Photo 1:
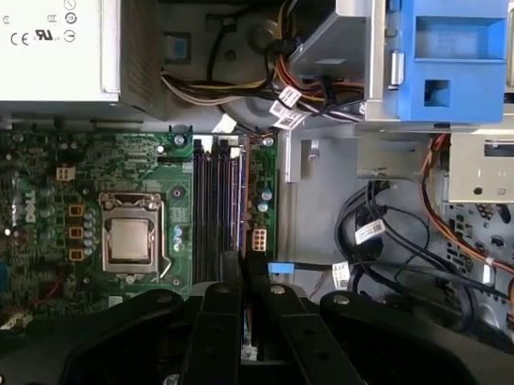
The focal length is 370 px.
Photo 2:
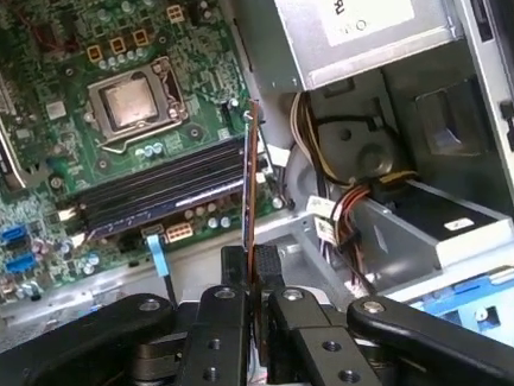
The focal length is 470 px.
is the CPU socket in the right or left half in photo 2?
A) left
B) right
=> A
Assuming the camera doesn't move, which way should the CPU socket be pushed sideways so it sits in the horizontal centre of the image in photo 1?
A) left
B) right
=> B
